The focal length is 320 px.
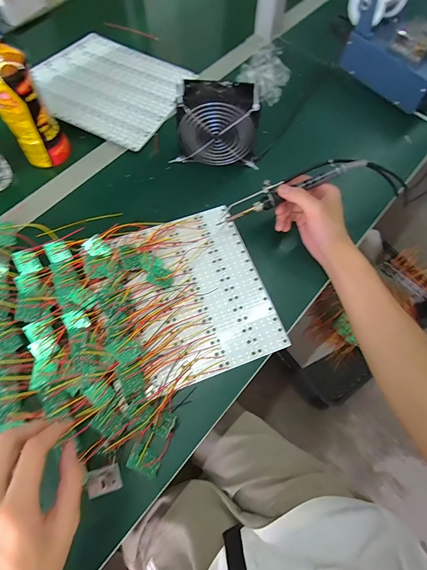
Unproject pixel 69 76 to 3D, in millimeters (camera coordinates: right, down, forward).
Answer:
(-276, -401, 623)

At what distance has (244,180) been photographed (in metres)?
0.554

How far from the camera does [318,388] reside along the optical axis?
1049mm

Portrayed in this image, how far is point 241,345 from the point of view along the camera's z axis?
0.429 m

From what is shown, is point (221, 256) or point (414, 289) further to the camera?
point (414, 289)

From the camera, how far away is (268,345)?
1.415 feet

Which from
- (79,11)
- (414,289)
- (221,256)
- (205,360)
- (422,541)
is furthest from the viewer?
(414,289)

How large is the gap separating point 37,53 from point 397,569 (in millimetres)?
1158

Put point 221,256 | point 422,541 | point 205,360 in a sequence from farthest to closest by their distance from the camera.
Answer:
point 422,541 > point 221,256 > point 205,360

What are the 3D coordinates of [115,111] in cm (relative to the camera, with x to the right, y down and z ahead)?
(-17.6, -31.0, 58.2)

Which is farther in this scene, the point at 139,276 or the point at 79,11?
the point at 79,11

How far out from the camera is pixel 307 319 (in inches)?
48.48

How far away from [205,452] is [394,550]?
0.882 ft

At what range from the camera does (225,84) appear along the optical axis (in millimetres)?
451

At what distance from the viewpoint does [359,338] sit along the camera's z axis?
1.417 ft

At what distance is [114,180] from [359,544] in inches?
24.81

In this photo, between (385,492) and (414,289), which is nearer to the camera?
(385,492)

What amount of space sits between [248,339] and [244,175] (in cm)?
28.4

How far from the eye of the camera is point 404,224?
154.4 centimetres

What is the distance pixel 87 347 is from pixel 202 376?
0.147 m

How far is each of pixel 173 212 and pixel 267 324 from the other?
0.848ft

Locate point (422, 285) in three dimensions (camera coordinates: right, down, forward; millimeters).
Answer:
(767, 1, 1190)

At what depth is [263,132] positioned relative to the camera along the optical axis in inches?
22.10
